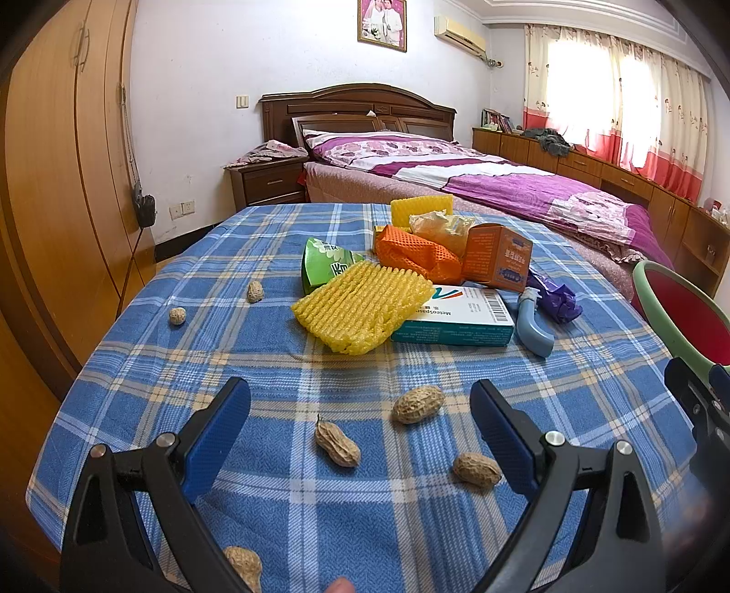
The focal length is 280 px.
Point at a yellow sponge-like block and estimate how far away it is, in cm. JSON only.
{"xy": [356, 311], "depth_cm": 17.9}
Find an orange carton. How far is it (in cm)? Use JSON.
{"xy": [497, 254], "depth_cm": 20.1}
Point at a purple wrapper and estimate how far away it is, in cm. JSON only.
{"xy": [556, 299], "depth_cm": 20.1}
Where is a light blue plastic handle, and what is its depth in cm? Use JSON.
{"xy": [536, 340], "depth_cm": 17.3}
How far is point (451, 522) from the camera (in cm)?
9.3
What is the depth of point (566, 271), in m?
0.293
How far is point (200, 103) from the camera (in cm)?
124.4
